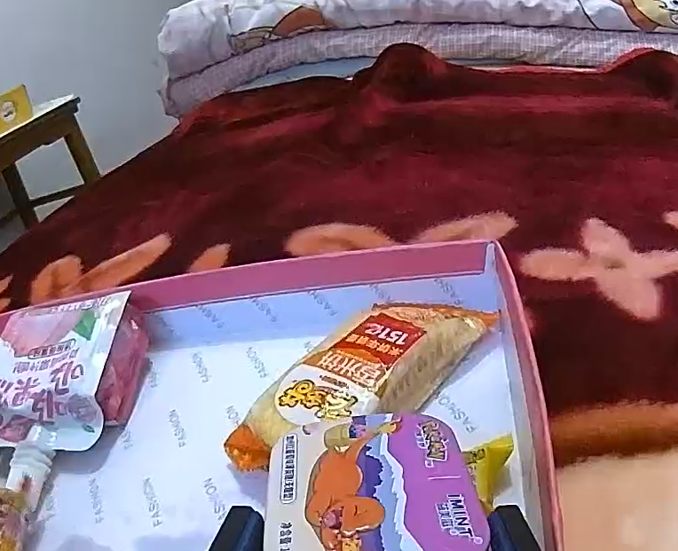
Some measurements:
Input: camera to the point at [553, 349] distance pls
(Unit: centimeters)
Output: About 20.5 centimeters from the camera.
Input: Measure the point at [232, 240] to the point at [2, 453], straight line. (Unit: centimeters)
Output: My estimate is 19.4 centimeters.
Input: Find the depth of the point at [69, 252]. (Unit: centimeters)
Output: It's 42.2 centimeters away.
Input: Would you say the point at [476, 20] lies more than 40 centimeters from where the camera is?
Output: yes
